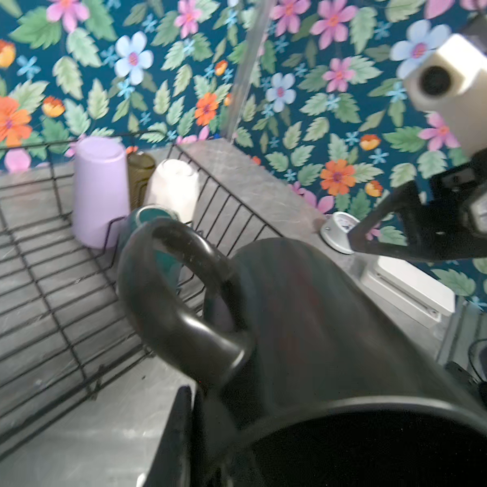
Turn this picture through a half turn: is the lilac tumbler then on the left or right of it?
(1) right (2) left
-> 1
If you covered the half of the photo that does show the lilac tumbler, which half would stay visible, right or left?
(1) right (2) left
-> 1
